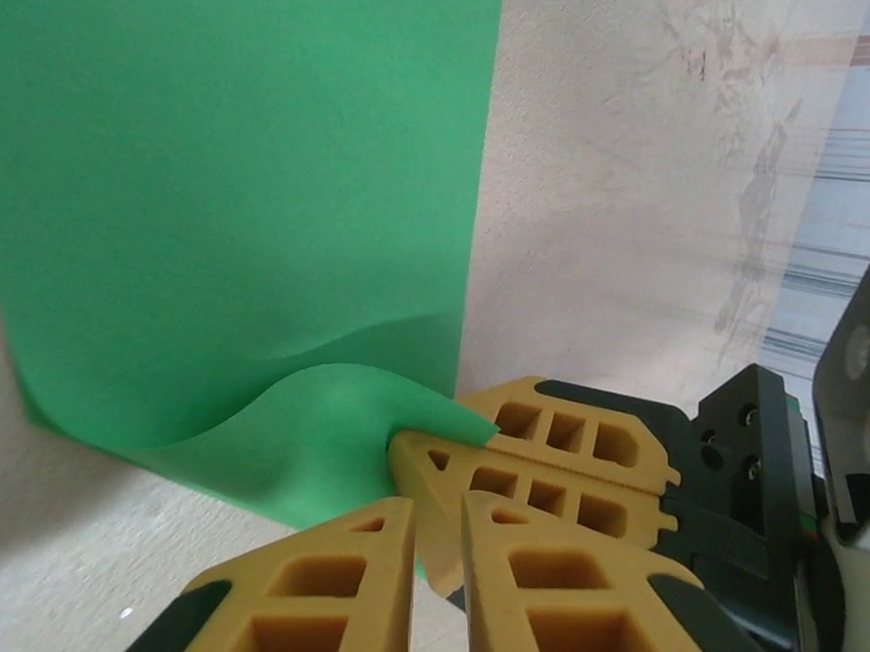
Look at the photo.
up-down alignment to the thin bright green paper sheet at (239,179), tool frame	Up: 5 cm.
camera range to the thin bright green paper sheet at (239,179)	9 cm.
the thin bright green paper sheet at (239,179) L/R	Left.
